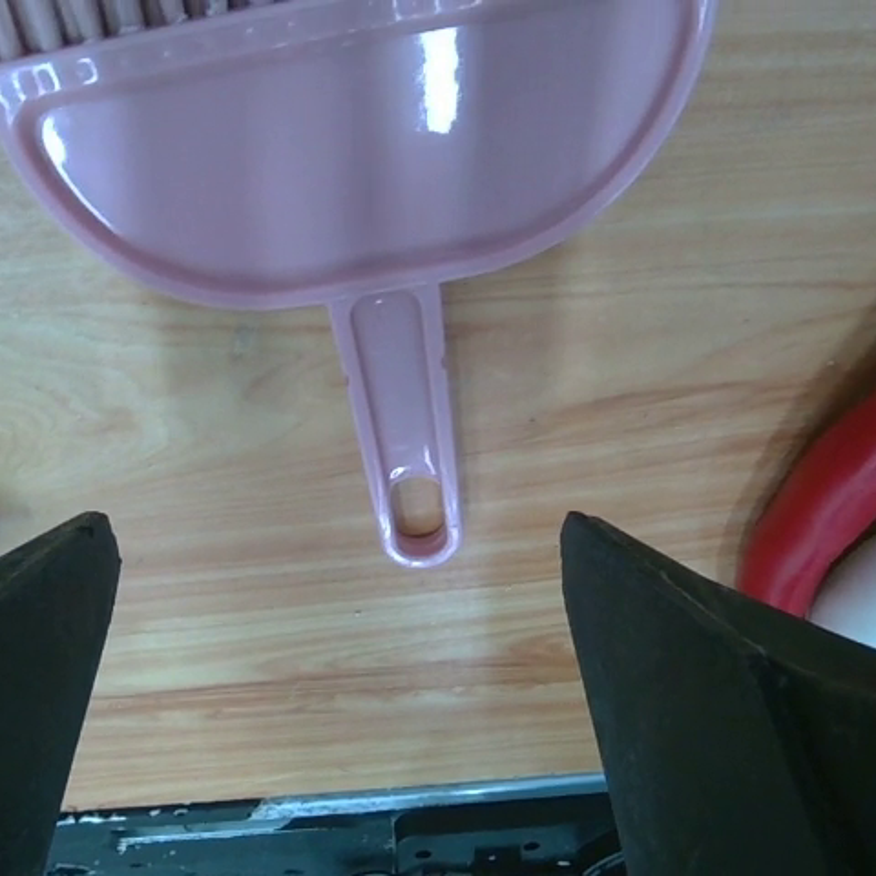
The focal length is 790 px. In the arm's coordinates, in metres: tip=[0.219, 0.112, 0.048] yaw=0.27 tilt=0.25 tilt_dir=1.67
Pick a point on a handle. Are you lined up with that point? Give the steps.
Handle: at (387, 323)
Where the gripper would land: (307, 416)
Gap right in the image ≈ 0.018 m
Gap up in the image ≈ 0.023 m
Image right, in the arm's axes = (cos(yaw), sin(yaw)) = (cos(0.27), sin(0.27)) = (0.964, 0.267)
Image up, in the arm's axes = (-sin(yaw), cos(yaw)) = (-0.267, 0.964)
Move = gap right * image right + gap up * image up = 0.018 * (0.964, 0.267) + 0.023 * (-0.267, 0.964) = (0.011, 0.027) m
Goal = tip + move = (0.219, 0.112) + (0.011, 0.027) = (0.230, 0.139) m
Length of the move = sqrt(0.011^2 + 0.027^2) = 0.029 m
Lined up (within 0.02 m)? 0.029 >= 0.02, so no
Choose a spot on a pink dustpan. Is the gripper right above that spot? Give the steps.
Pink dustpan: at (333, 154)
Where the gripper would land: (307, 416)
Gap right in the image ≈ 0.007 m
Gap up in the image ≈ 0.059 m
Image right, in the arm's axes = (cos(yaw), sin(yaw)) = (cos(0.27), sin(0.27)) = (0.964, 0.267)
Image up, in the arm's axes = (-sin(yaw), cos(yaw)) = (-0.267, 0.964)
Move = gap right * image right + gap up * image up = 0.007 * (0.964, 0.267) + 0.059 * (-0.267, 0.964) = (-0.009, 0.059) m
Goal = tip + move = (0.219, 0.112) + (-0.009, 0.059) = (0.210, 0.171) m
Length of the move = sqrt((-0.009)^2 + 0.059^2) = 0.060 m
Lined up (within 0.02 m)? 0.060 >= 0.02, so no
